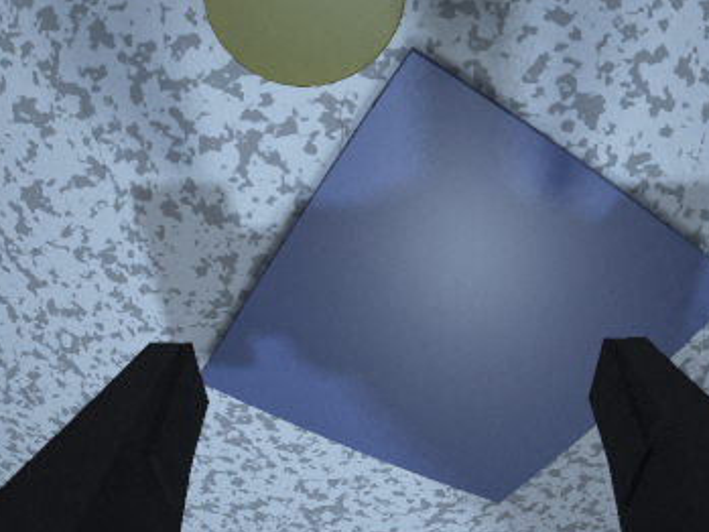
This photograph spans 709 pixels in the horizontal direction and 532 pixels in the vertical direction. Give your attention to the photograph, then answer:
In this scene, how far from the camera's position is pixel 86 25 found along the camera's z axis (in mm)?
112

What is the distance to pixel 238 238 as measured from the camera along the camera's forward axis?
0.138m

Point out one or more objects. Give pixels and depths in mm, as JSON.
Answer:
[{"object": "tile", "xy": [458, 291], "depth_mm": 138}]

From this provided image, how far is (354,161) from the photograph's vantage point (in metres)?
0.122

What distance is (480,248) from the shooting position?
0.431 ft

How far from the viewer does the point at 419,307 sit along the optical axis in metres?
0.141

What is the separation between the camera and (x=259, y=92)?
11.8 centimetres

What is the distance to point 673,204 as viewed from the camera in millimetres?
126

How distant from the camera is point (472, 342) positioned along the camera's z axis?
5.76 inches
